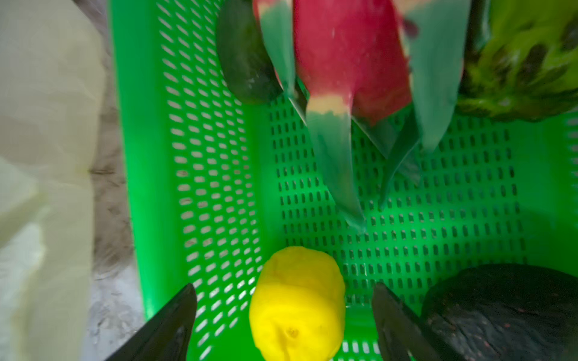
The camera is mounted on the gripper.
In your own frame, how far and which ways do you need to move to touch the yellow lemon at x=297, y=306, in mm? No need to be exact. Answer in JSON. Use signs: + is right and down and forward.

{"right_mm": 9, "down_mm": 27, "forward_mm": 12}

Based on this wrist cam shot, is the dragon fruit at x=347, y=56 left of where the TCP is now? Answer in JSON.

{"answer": false}

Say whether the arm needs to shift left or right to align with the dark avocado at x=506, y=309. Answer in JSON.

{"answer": "right"}

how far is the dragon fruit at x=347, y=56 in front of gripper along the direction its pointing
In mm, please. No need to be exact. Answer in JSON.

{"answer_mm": 33}

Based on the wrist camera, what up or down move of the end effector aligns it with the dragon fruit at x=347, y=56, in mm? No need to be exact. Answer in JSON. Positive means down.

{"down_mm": -92}

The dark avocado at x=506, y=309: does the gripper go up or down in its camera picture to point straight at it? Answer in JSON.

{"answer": "down"}

